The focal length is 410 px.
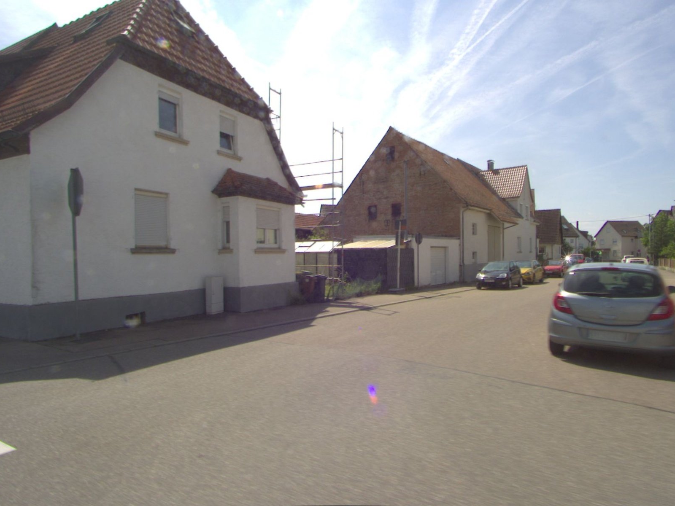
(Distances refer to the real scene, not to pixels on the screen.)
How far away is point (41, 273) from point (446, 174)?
1024 inches

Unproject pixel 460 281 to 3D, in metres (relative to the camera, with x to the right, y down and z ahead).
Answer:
(7.74, 1.73, 25.99)

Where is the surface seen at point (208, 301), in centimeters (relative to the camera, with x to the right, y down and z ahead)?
(-359, 130, 1156)

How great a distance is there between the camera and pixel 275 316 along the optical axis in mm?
11426

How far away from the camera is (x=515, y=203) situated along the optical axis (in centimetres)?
3748

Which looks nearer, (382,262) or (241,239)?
(241,239)

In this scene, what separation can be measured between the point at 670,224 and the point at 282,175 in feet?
255

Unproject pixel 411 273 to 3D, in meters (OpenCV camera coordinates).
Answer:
(3.69, 0.97, 20.58)

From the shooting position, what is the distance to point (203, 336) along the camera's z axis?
28.0 ft

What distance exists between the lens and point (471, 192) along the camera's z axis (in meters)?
30.4

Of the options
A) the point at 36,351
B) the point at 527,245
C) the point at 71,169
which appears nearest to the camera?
the point at 36,351

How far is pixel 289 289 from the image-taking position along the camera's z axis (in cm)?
1382

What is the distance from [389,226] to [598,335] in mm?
23281

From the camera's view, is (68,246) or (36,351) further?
(68,246)

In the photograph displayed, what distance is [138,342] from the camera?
25.7ft

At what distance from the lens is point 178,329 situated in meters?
9.34

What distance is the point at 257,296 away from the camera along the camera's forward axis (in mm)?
12404

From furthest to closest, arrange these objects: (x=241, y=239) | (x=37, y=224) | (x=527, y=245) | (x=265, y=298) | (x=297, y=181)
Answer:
(x=527, y=245) → (x=297, y=181) → (x=265, y=298) → (x=241, y=239) → (x=37, y=224)

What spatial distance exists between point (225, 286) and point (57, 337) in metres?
4.58

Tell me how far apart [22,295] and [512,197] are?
36934mm

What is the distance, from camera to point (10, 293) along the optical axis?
836cm

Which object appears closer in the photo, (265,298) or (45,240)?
(45,240)

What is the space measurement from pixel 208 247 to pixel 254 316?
2360 millimetres
